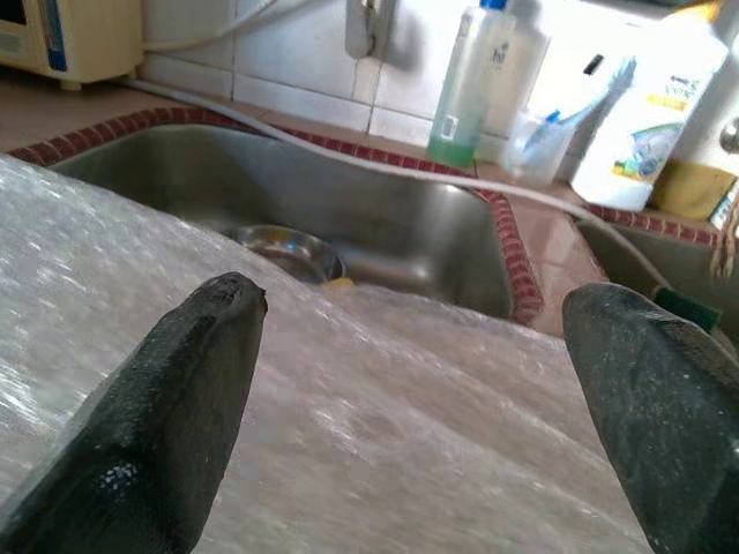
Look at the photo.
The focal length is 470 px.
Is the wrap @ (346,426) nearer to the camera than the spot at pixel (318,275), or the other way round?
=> The wrap @ (346,426)
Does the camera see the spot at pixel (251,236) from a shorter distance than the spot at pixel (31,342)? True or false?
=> False
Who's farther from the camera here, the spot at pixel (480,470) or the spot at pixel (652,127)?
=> The spot at pixel (652,127)
